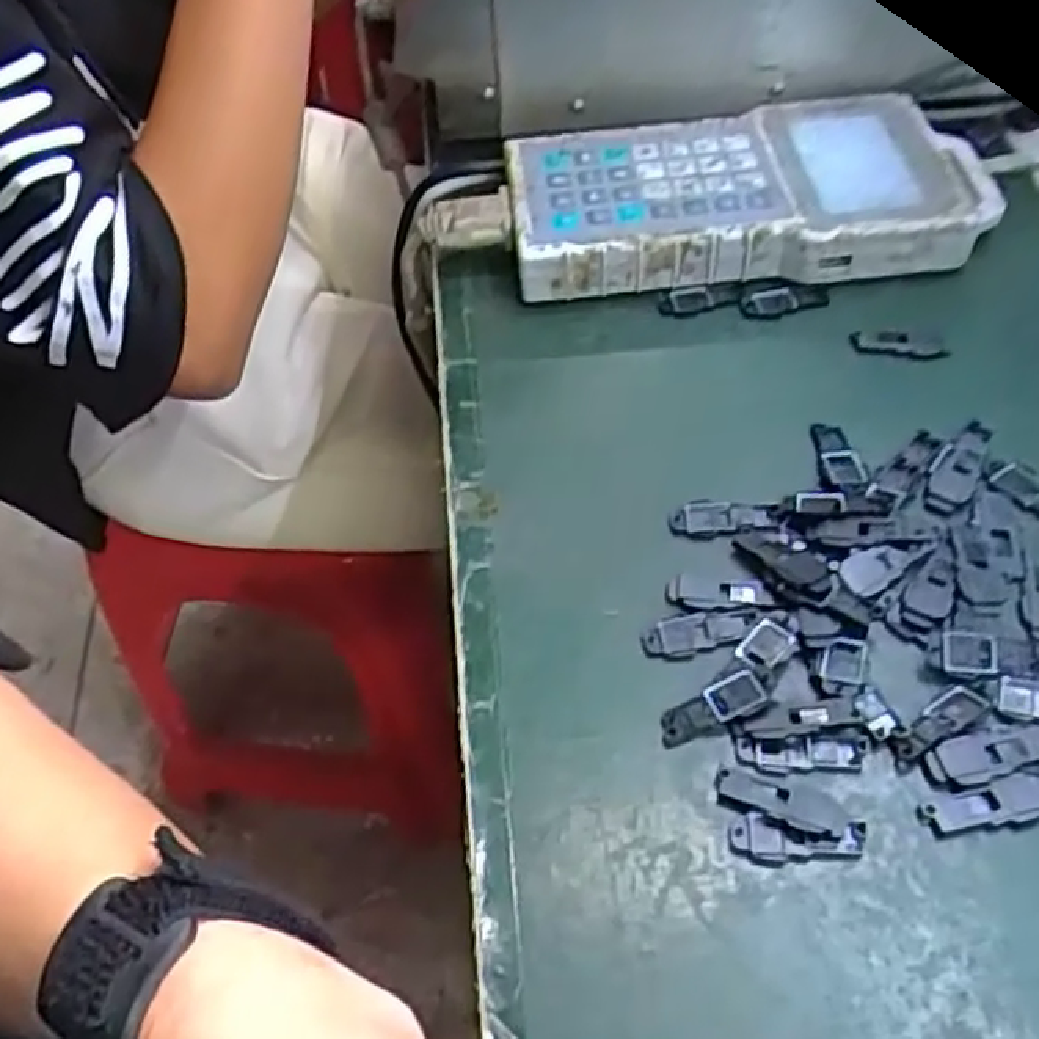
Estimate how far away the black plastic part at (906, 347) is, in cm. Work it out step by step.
Edges: (848, 338), (949, 351)
Physical size ≈ 4.4 cm
Size in the image = √((949 - 848)² + (351 - 338)²) = 102 px
Focal length ≈ 1040 px
Depth = focal length × physical size / size in the image = 1040 × 4.4 / 102 = 44.9 cm
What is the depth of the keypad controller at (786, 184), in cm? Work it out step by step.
Edges: (512, 221), (991, 174)
Physical size ≈ 23.0 cm
Size in the image = √((991 - 512)² + (221 - 174)²) = 481 px
Depth = focal length × physical size / size in the image = 1040 × 23.0 / 481 = 49.7 cm
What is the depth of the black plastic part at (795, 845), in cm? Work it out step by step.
Edges: (727, 836), (864, 848)
Physical size ≈ 4.2 cm
Size in the image = √((864 - 727)² + (848 - 836)²) = 138 px
Depth = focal length × physical size / size in the image = 1040 × 4.2 / 138 = 31.7 cm
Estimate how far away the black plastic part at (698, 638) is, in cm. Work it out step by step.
Edges: (640, 640), (748, 631)
Physical size ≈ 3.8 cm
Size in the image = √((748 - 640)² + (640 - 631)²) = 108 px
Depth = focal length × physical size / size in the image = 1040 × 3.8 / 108 = 36.6 cm
